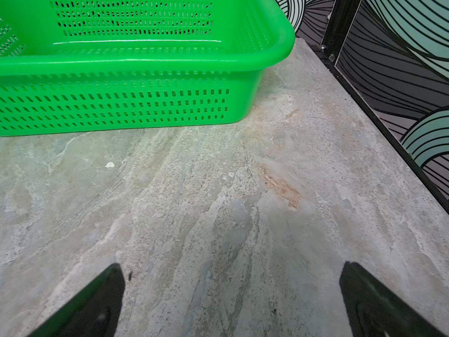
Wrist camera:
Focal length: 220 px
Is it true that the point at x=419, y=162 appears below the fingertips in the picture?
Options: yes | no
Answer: no
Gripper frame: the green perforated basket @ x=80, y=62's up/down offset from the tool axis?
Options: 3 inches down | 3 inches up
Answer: 3 inches up
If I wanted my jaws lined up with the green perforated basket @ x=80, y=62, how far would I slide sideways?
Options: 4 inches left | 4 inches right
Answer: 4 inches left
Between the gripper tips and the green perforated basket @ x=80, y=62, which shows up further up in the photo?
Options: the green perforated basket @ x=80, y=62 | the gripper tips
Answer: the green perforated basket @ x=80, y=62
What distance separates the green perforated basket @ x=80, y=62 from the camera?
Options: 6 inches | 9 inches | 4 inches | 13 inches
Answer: 6 inches
